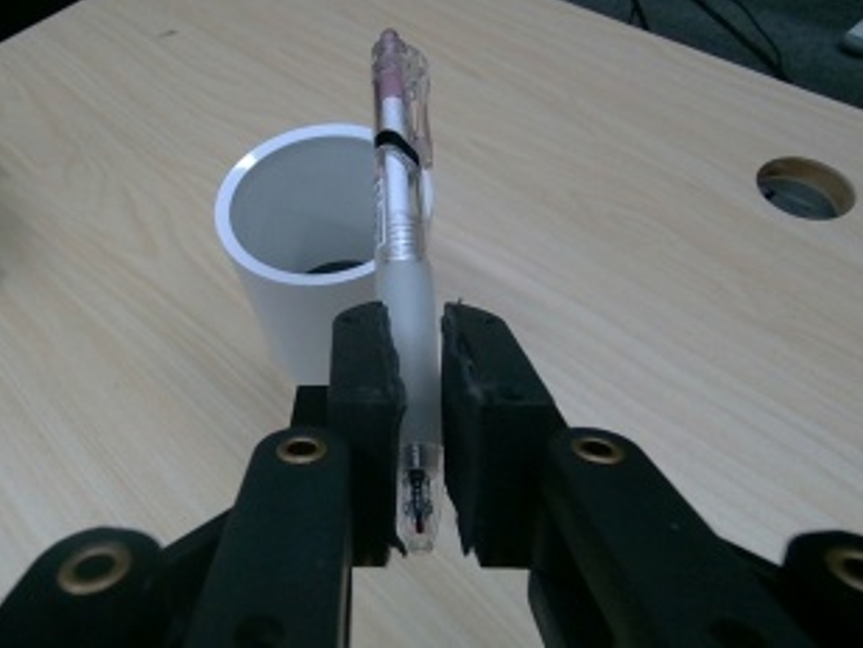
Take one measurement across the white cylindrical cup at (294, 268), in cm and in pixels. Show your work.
Physical size: about 11.2 cm
Edges: (294, 129), (294, 378)
Size in pixels = 378 - 129 = 249 px
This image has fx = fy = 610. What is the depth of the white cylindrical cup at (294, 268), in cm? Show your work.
Distance from the camera = focal length * physical size / size in pixels = 610 * 11.2 / 249 = 27.4 cm
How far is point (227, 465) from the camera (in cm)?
28.0
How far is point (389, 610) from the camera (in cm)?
24.0
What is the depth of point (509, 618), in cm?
23.4
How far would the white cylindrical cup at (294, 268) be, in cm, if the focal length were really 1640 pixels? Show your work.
Distance from the camera = focal length * physical size / size in pixels = 1640 * 11.2 / 249 = 73.8 cm
